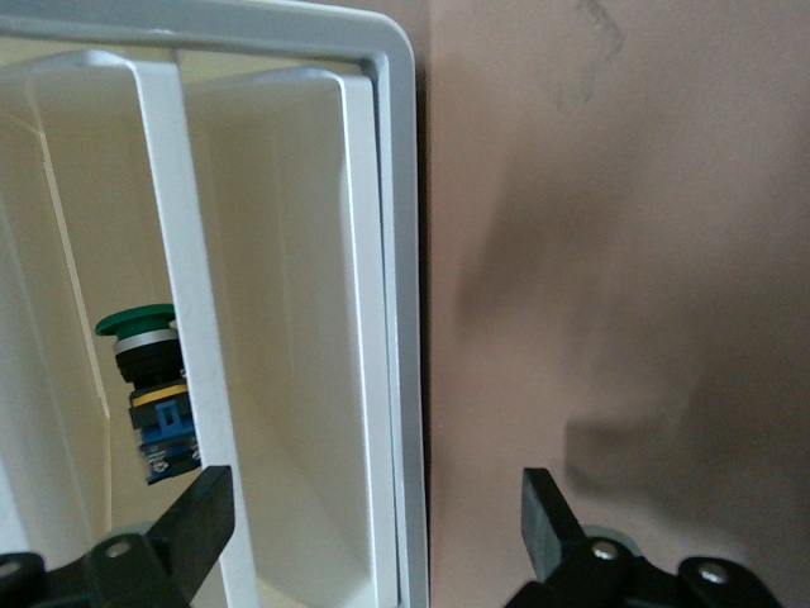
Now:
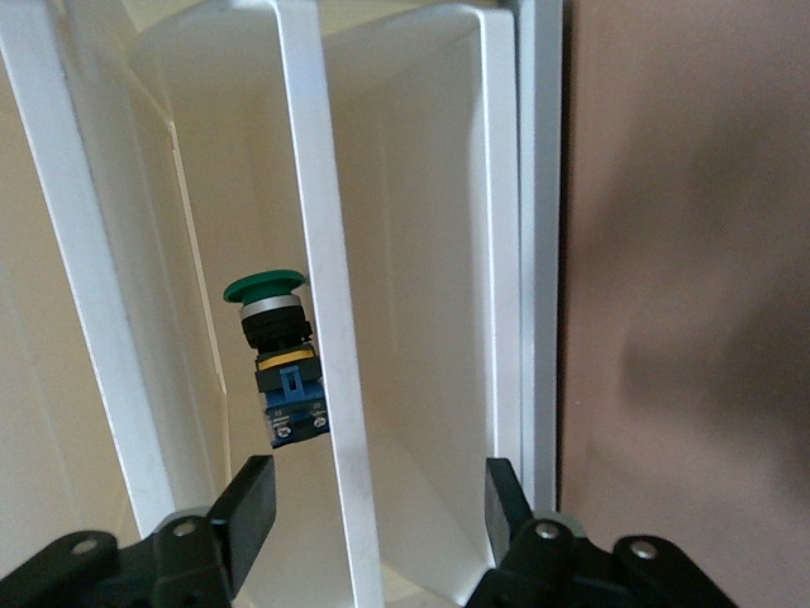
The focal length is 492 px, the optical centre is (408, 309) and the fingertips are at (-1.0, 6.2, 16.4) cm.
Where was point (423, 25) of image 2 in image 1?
[290, 82]
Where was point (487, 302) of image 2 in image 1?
[358, 347]
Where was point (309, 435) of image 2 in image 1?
[186, 468]
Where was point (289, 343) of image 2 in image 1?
[166, 378]
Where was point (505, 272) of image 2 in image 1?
[372, 321]
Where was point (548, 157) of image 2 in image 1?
[407, 213]
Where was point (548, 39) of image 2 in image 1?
[403, 112]
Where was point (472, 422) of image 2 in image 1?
[351, 446]
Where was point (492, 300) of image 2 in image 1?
[361, 346]
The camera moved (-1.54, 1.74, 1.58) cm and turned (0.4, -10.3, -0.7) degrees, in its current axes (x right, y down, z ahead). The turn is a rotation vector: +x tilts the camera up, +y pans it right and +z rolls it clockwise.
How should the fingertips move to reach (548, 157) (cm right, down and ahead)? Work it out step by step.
Match in image 1: (407, 213)
Lens distortion: small
With the camera's turn undone = (407, 213) rotated by (-0.4, 10.3, 0.7) degrees = (497, 216)
Shift in y = 216 − 157 = 59 px
Pixels from centre = 216 − 309 = -93 px
Depth = (focal length × move down − pixels from centre × move ahead) / shift = (492 × 1.74 − (-93) × 1.58) / 59 = (856.08 − (-146.94)) / 59 = 1003.02 / 59 = 17.0 cm
Right of the camera = (x − centre x) × depth / focal length = (548 − 408) × 17.0 / 492 = 4.8 cm
Down from the camera = (y − centre y) × depth / focal length = (157 − 309) × 17.0 / 492 = -5.3 cm
Offset = (right, down, depth) − fingertips = (4.8, -5.3, 17.0) − (-1.0, 6.2, 16.4) = (5.8, -11.5, 0.6) cm
Between the fingers? no
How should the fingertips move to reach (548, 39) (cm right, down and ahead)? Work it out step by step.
Match in image 1: (403, 112)
Lens distortion: small
With the camera's turn undone = (403, 112) rotated by (-0.4, 10.3, 0.7) degrees = (495, 114)
Shift in y = 114 − 39 = 75 px
Pixels from centre = 114 − 309 = -195 px
Depth = (focal length × move down − pixels from centre × move ahead) / shift = (492 × 1.74 − (-195) × 1.58) / 75 = (856.08 − (-308.1)) / 75 = 1164.18 / 75 = 15.5 cm
Right of the camera = (x − centre x) × depth / focal length = (548 − 408) × 15.5 / 492 = 4.4 cm
Down from the camera = (y − centre y) × depth / focal length = (39 − 309) × 15.5 / 492 = -8.5 cm
Offset = (right, down, depth) − fingertips = (4.4, -8.5, 15.5) − (-1.0, 6.2, 16.4) = (5.4, -14.7, -0.9) cm
Between the fingers? no
